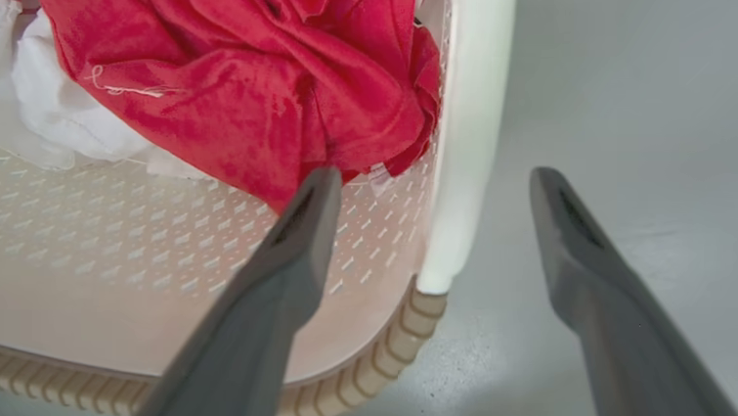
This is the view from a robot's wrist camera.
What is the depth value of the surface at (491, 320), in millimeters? 309
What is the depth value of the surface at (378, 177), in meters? 0.264
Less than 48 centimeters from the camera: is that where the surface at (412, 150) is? yes
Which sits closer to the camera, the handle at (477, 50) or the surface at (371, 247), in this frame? handle at (477, 50)
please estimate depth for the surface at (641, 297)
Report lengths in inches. 3.0
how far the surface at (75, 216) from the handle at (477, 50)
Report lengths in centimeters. 24.4
